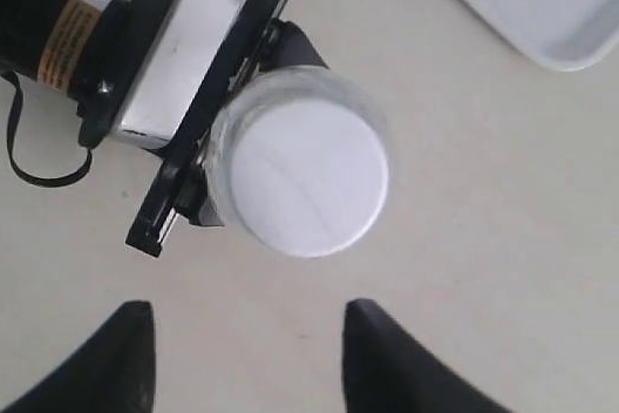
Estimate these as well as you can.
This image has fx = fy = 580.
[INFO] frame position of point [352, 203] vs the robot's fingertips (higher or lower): Higher.
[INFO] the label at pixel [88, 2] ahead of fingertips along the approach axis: 19 centimeters.
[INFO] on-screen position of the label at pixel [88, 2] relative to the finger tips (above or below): Above.
